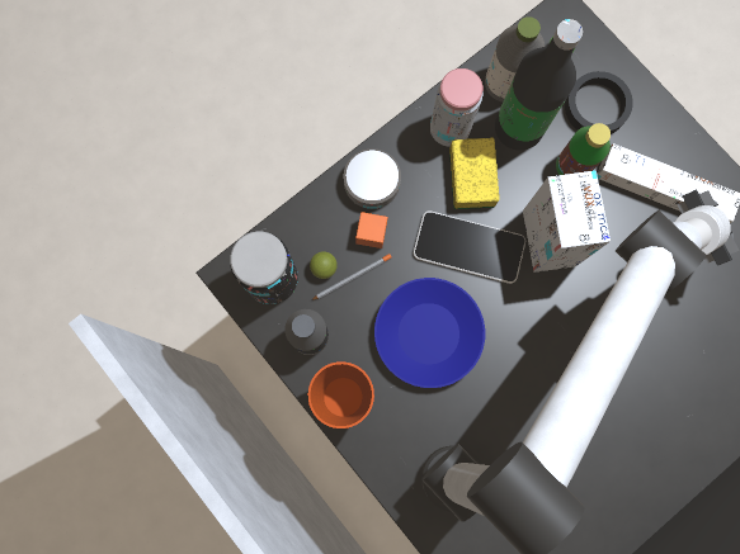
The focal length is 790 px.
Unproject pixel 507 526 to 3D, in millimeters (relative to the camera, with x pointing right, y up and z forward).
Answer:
(113, -207, 652)

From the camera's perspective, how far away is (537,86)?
100.4 cm

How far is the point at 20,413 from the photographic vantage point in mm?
1926

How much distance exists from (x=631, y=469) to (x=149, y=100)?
153.9 cm

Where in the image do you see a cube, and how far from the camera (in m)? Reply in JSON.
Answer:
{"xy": [371, 230], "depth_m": 1.137}

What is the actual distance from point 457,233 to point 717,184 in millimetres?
385

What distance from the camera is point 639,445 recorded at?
1124 mm

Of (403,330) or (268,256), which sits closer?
(268,256)

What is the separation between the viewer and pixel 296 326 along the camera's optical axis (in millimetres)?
1025

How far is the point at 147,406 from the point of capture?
98.9cm

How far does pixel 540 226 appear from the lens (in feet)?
3.590

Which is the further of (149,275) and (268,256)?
(149,275)

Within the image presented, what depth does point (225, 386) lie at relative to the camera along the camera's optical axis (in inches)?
70.36

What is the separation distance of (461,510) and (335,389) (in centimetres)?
25.1

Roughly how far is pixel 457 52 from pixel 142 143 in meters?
0.866

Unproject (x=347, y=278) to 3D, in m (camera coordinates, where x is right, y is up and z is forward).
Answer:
(-0.034, -0.002, 1.157)

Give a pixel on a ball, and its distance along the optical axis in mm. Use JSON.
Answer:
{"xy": [323, 265], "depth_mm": 1127}

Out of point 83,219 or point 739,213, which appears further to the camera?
point 83,219

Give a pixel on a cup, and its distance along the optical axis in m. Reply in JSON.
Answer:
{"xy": [340, 394], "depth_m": 1.130}

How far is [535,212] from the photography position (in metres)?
1.111
